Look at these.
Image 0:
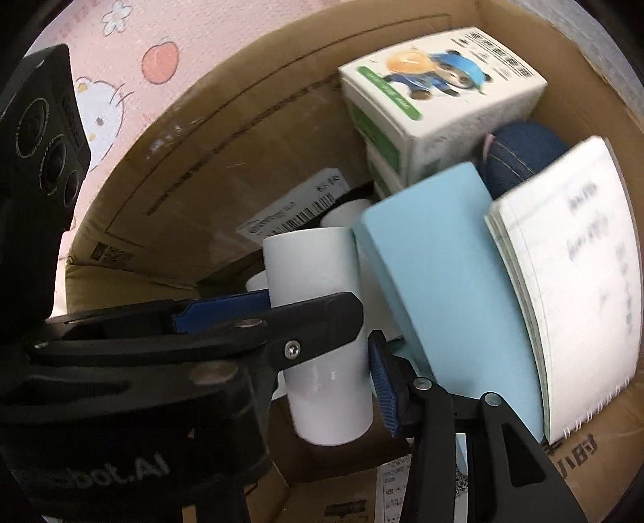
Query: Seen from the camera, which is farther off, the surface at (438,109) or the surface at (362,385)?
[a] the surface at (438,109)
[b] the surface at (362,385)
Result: [b]
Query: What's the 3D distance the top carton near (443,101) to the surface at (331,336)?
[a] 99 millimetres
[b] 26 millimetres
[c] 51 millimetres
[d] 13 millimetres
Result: [a]
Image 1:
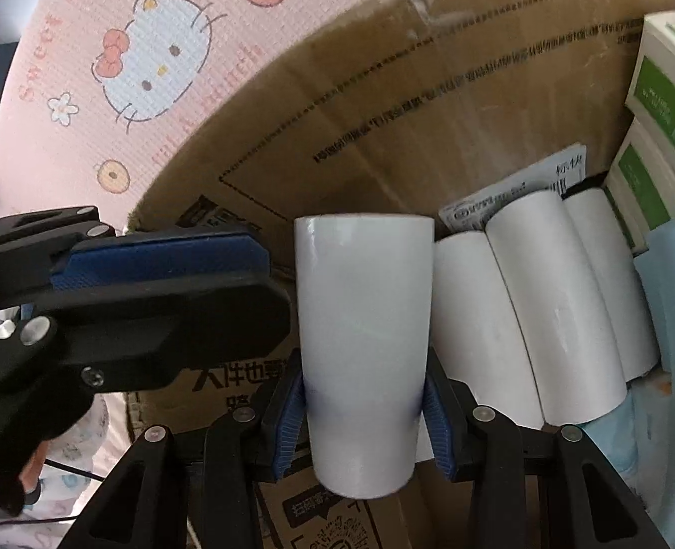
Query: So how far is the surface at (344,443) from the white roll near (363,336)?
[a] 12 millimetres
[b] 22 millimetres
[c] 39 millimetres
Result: [c]
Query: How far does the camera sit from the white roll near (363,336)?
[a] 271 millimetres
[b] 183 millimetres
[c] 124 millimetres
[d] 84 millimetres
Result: [d]
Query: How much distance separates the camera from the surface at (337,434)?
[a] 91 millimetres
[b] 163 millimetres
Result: [a]
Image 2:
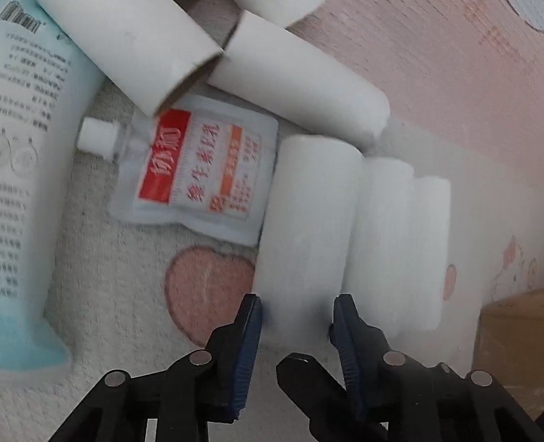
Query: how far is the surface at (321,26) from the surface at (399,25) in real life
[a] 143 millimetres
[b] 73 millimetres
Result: [b]
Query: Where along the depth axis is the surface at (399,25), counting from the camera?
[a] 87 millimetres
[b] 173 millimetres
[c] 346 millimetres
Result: [b]
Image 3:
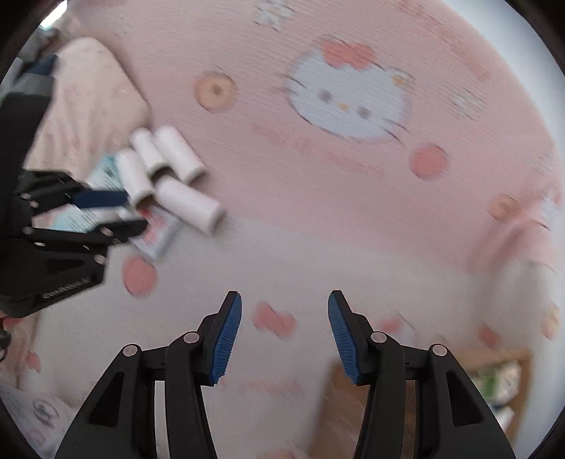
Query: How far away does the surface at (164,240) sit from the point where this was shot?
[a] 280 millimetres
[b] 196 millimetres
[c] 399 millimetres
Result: [a]
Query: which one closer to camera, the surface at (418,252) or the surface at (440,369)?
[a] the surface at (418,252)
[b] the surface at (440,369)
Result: [b]
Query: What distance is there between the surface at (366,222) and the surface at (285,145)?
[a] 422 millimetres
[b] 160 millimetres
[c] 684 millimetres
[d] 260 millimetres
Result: [b]
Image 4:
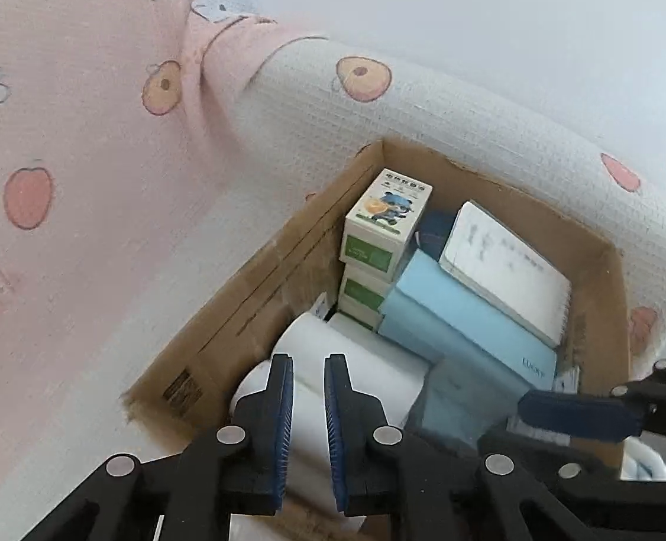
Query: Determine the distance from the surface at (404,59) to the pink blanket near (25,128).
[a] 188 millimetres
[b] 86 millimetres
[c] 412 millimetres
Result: [c]
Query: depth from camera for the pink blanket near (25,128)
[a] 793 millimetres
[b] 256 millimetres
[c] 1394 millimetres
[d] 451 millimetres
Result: [b]
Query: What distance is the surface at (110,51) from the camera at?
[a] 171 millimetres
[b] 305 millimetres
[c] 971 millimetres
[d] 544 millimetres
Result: [b]
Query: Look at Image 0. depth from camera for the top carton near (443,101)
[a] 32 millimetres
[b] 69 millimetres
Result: [b]
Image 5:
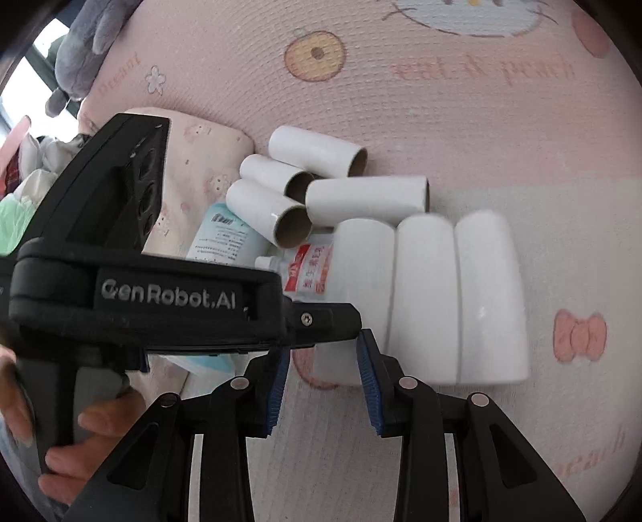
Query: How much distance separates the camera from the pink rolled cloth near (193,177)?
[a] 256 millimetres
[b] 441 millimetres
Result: [a]
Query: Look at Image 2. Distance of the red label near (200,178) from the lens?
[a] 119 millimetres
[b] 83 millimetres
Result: [a]
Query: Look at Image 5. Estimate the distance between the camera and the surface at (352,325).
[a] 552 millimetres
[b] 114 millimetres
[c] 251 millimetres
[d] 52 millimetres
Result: [b]
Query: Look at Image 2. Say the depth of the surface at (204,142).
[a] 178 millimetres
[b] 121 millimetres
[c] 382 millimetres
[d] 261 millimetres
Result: [b]
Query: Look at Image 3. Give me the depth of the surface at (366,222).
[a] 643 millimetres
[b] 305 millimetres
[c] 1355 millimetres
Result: [b]
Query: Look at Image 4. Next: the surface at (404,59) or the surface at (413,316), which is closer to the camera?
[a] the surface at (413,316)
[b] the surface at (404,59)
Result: [a]
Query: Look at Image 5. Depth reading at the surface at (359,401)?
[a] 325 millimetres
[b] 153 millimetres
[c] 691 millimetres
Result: [b]
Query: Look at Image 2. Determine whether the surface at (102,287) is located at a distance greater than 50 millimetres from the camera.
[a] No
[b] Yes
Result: [b]
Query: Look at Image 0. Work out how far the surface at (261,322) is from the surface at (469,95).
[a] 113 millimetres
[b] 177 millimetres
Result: [a]
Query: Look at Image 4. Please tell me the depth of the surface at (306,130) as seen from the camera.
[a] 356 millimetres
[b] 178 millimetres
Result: [a]
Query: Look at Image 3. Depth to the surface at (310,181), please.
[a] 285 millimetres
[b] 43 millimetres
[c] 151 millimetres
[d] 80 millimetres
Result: [a]
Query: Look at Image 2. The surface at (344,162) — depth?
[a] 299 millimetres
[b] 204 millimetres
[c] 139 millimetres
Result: [c]
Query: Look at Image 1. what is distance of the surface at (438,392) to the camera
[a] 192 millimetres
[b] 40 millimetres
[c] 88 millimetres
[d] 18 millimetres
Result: [c]
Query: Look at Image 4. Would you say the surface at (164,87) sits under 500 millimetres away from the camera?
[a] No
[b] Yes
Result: [b]
